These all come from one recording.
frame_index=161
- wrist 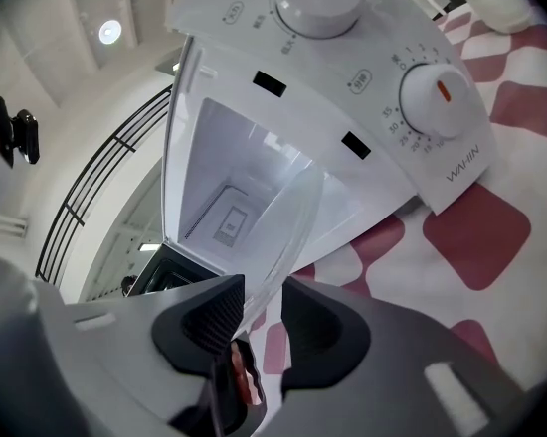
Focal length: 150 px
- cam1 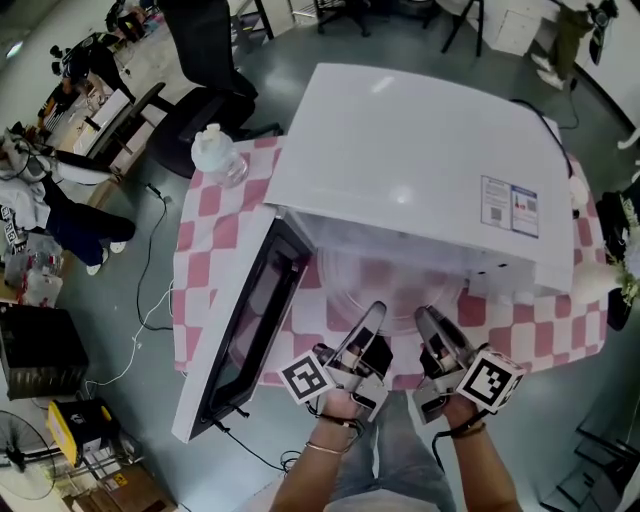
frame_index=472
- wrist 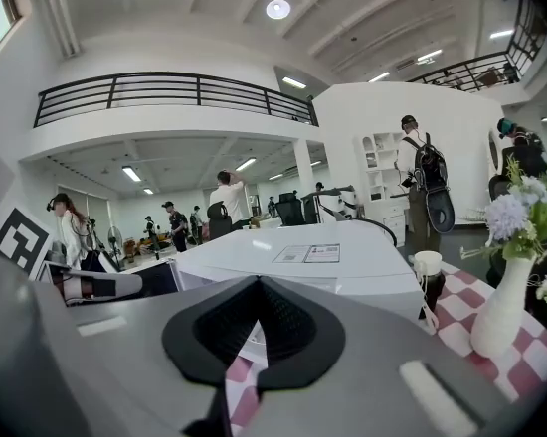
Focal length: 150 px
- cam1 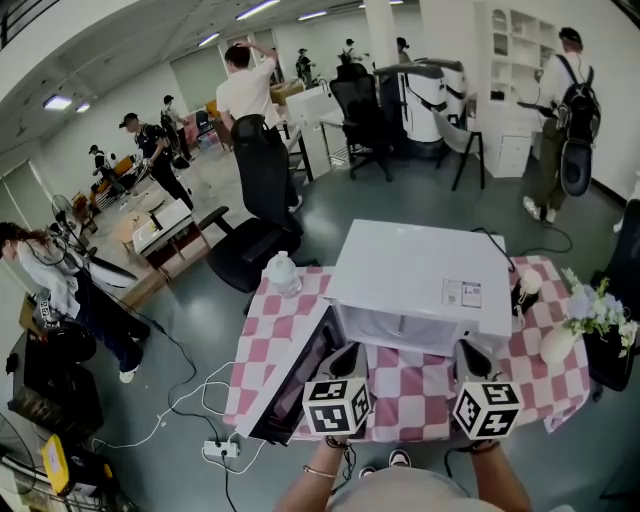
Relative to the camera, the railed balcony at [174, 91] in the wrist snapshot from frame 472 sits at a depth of 1799 mm.
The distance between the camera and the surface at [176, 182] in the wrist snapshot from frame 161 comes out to 173 mm.
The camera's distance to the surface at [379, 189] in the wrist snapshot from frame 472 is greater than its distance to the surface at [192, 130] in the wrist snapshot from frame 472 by 510 mm.
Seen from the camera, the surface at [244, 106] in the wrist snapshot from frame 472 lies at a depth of 2693 mm.
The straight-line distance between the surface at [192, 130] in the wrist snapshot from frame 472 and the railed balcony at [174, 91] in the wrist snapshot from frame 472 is 920 mm.
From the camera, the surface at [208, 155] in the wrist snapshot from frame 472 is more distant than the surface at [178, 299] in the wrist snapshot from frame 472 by 3191 mm.
